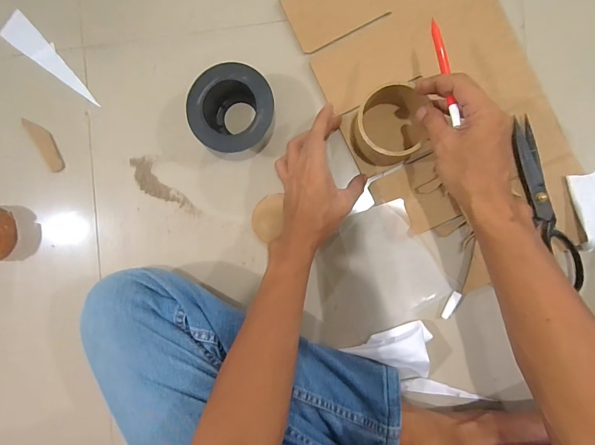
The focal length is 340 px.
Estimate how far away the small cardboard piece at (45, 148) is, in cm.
49.6
